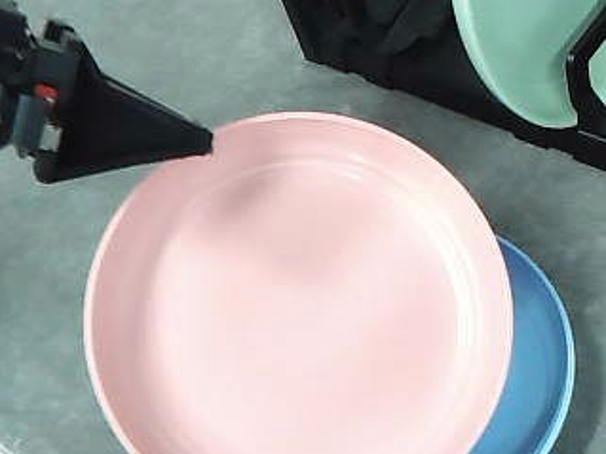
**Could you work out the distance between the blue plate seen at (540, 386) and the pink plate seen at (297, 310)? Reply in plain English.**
The segment joining the blue plate seen at (540, 386) and the pink plate seen at (297, 310) has a length of 13.1 centimeters.

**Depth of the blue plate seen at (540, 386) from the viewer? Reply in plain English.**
The distance between the lens and the blue plate seen at (540, 386) is 42.9 centimeters.

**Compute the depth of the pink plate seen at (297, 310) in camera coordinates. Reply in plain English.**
The camera depth at the pink plate seen at (297, 310) is 42.2 centimeters.

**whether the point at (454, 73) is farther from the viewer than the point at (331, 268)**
Yes

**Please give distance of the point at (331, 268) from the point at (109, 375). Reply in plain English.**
The distance from the point at (331, 268) to the point at (109, 375) is 11.8 centimeters.

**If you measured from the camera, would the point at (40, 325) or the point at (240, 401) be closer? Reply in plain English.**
Looking at the point at (40, 325) and the point at (240, 401), the camera sits closer to the point at (240, 401).

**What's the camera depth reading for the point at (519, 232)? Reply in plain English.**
Relative to the camera, the point at (519, 232) sits at a depth of 50.7 centimeters.

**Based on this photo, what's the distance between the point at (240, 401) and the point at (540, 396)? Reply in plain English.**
The point at (240, 401) and the point at (540, 396) sit about 15.2 centimeters from each other.

